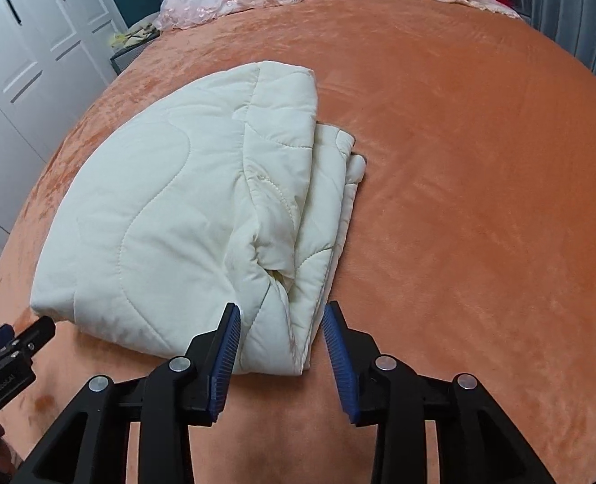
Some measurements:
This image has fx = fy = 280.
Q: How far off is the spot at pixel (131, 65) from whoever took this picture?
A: 29.5 inches
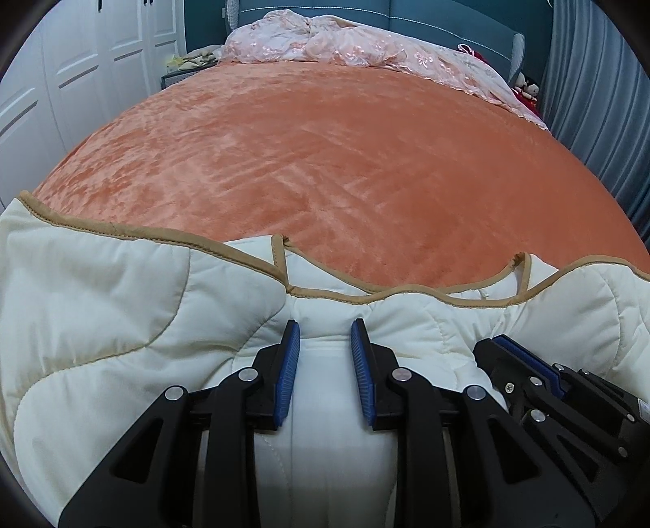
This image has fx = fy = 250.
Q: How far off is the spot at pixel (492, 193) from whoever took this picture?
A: 8.6 inches
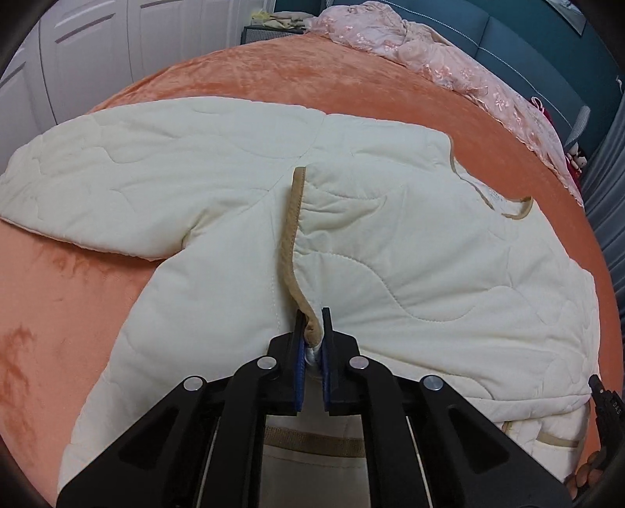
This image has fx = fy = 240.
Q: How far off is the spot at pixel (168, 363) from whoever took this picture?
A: 3.6 inches
